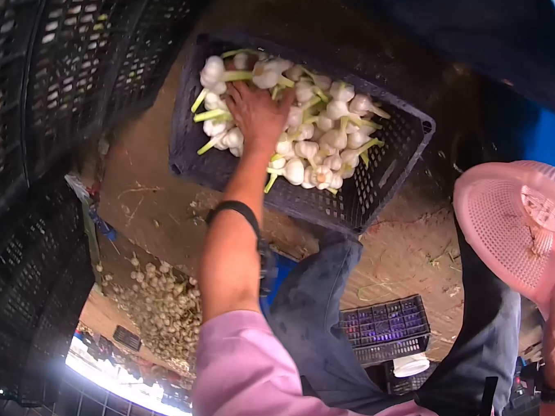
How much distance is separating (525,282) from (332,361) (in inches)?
13.46

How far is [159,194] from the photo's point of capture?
81.5 centimetres

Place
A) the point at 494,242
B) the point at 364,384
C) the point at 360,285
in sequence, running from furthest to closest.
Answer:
the point at 360,285 > the point at 364,384 > the point at 494,242

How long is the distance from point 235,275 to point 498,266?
0.357 m

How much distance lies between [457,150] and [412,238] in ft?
1.207

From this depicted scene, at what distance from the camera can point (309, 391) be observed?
0.360 meters

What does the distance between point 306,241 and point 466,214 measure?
0.632 meters

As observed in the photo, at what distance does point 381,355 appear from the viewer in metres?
1.074

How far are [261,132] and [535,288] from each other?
0.479m

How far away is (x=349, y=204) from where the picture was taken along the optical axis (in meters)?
0.553

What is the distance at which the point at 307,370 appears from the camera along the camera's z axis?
1.212 feet

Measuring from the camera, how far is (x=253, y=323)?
0.735ft

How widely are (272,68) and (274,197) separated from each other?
255 mm

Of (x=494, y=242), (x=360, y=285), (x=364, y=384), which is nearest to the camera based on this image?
(x=494, y=242)

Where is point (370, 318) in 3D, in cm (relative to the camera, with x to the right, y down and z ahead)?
(41.6, 52.5, 104.1)

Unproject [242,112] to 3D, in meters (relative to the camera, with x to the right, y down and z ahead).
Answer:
(-0.066, -0.166, 0.419)

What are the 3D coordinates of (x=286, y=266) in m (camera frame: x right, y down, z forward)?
(0.026, 0.195, 0.835)

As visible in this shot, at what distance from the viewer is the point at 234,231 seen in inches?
11.44

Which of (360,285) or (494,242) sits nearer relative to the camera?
(494,242)

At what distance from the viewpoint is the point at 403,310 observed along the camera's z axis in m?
0.991

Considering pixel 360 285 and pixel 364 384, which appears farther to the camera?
pixel 360 285

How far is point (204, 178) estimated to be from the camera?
50.7cm
